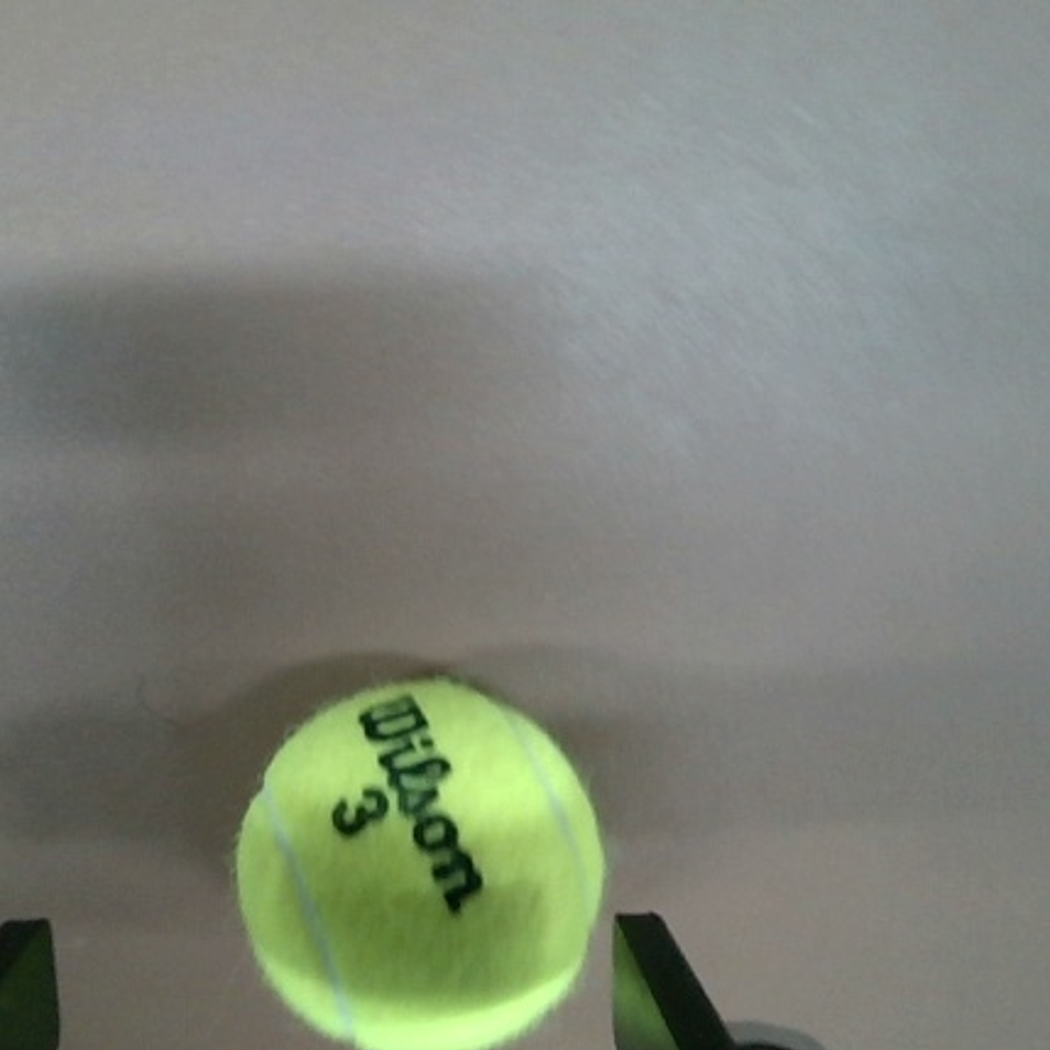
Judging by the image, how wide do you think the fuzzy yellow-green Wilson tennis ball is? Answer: ~6.4 centimeters
